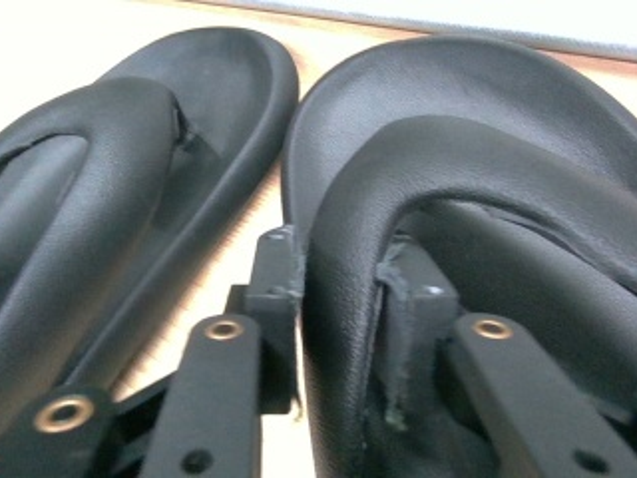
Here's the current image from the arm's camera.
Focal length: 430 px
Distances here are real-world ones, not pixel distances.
Can you measure pixel [610, 36] to pixel [606, 259]?
Approximately 4 inches

what is distance of pixel [610, 36] to the camera
Approximately 6 inches

What's the z-distance of pixel [158, 247] from the camera?
Approximately 6 inches

Tell me which of pixel [241, 194] and pixel [606, 259] is more distant from the lens.
Pixel [241, 194]

In terms of depth, which comes first from the camera: pixel [289, 68] or pixel [405, 114]?
Pixel [405, 114]

Where along the depth axis is pixel [271, 337], counting from the camera?
Approximately 3 inches

